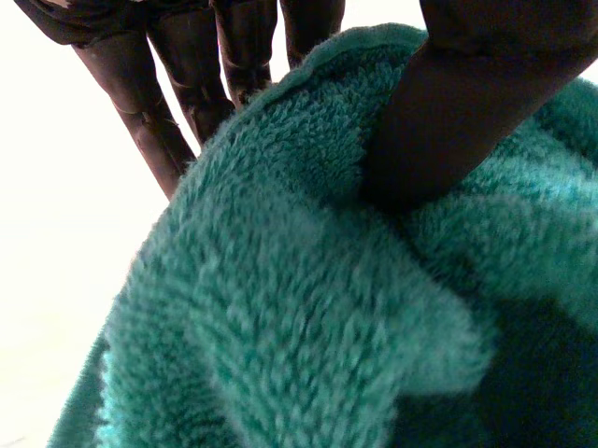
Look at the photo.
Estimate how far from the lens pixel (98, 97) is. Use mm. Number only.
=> 680
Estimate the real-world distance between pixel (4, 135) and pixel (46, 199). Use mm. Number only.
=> 146
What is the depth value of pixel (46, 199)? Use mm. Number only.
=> 599
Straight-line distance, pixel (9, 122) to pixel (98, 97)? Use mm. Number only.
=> 150
